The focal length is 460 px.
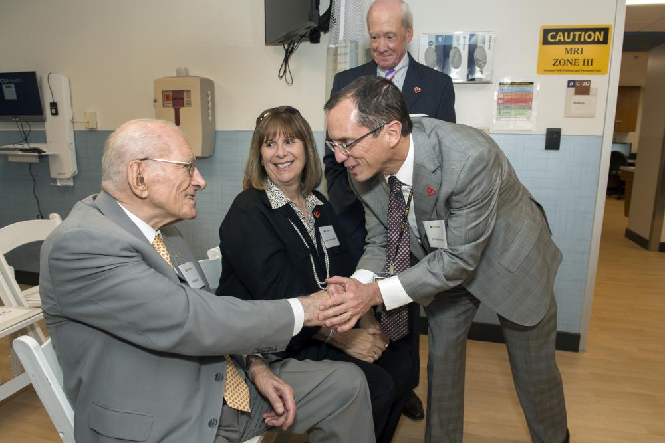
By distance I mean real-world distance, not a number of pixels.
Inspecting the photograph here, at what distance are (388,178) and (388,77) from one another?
0.97m

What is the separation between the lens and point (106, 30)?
365 cm

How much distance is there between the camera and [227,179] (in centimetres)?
353

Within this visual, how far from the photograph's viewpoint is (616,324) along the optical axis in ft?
11.2

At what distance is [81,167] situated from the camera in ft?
13.1

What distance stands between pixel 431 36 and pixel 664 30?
17.3 feet

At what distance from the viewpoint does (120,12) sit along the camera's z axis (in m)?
3.57

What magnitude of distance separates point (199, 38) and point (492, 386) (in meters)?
3.10

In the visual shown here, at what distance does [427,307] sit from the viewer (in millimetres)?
1800

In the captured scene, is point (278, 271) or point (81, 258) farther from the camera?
point (278, 271)

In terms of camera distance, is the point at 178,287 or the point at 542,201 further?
the point at 542,201

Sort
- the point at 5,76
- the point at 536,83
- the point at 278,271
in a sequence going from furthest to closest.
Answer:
the point at 5,76, the point at 536,83, the point at 278,271

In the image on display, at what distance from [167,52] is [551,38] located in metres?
2.70

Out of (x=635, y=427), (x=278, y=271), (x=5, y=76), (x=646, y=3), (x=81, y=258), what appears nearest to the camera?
(x=81, y=258)

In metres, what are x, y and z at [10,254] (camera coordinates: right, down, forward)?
(-3.07, 0.31, 4.36)

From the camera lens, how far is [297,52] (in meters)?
3.20

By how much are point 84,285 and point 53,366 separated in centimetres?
30

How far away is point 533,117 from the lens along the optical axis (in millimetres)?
2824

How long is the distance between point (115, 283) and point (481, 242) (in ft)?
3.55

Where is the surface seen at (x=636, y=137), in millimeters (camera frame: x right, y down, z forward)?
(8208, -2266, 12352)

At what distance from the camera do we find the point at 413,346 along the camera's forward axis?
2.42m

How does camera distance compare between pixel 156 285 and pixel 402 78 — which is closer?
pixel 156 285

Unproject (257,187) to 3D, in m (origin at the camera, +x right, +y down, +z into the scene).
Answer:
(-0.30, -0.14, 1.82)
